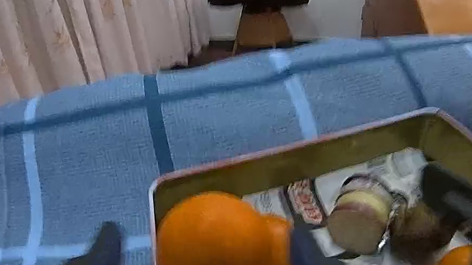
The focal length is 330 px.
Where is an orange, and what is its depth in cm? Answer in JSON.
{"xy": [213, 239], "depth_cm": 12.4}
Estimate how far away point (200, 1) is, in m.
2.276
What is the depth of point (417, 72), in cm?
23.1
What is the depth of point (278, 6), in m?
1.767
